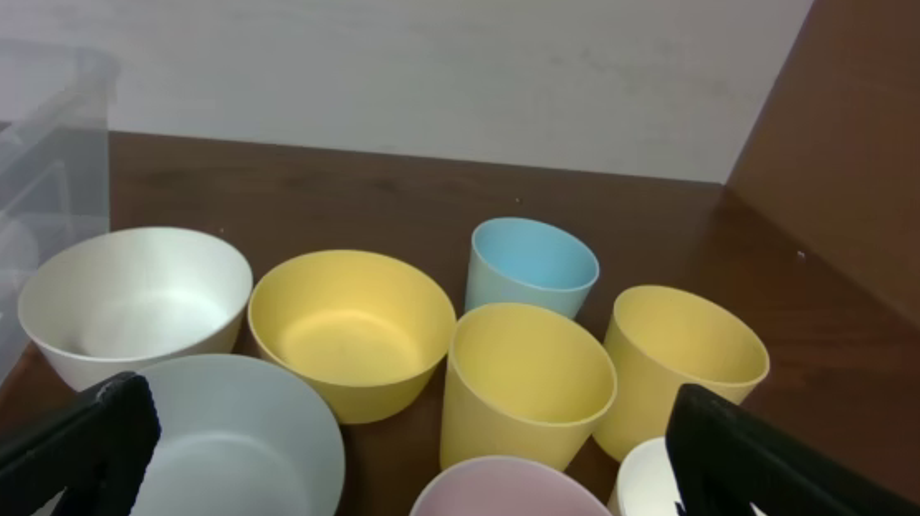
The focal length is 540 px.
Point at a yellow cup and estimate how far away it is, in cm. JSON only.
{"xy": [531, 381], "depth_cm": 28.2}
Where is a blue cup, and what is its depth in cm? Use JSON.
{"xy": [535, 265], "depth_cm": 35.4}
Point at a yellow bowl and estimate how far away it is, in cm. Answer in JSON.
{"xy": [351, 315], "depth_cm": 36.7}
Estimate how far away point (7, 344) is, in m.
0.29
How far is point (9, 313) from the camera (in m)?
0.28
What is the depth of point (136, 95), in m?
0.56
